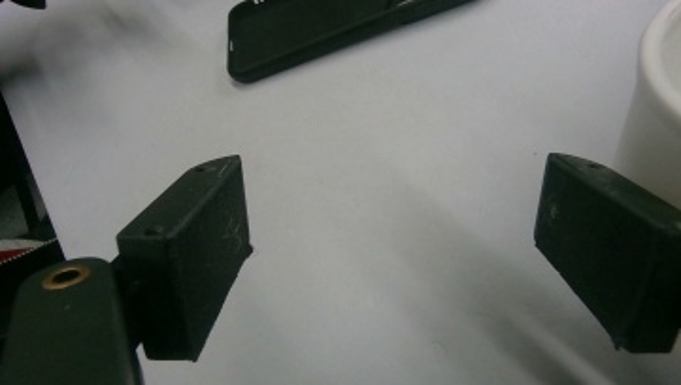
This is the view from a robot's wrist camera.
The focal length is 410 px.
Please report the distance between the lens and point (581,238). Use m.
0.084 m
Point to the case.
(357,14)
